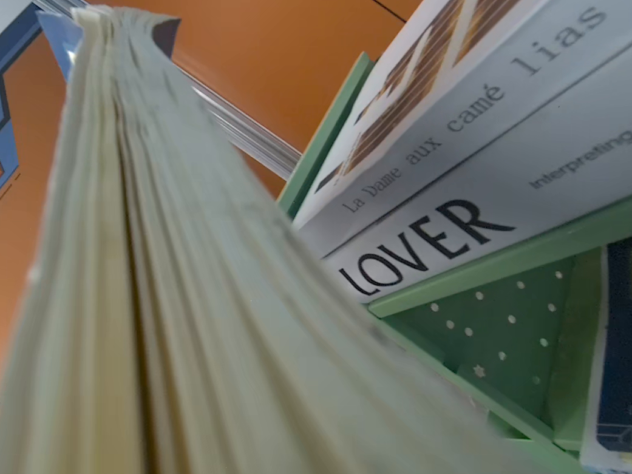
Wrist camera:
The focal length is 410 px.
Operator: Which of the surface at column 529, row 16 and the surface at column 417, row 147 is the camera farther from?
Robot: The surface at column 417, row 147
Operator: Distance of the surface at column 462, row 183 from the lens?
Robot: 0.182 metres
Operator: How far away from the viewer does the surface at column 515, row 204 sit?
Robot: 0.180 metres
